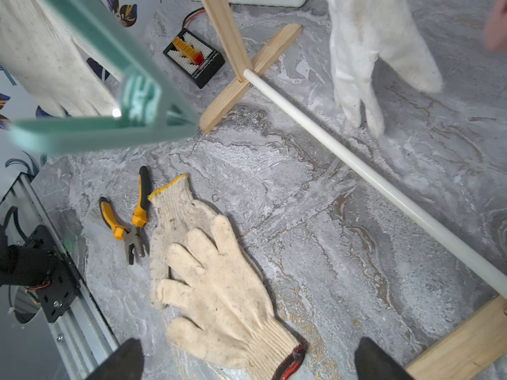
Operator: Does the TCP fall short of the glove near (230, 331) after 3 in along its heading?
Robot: Yes.
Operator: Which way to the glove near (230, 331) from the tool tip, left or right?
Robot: Left.
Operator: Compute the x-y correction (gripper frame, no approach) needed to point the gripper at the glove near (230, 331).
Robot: Left: 1.0 in, down: 6.5 in.
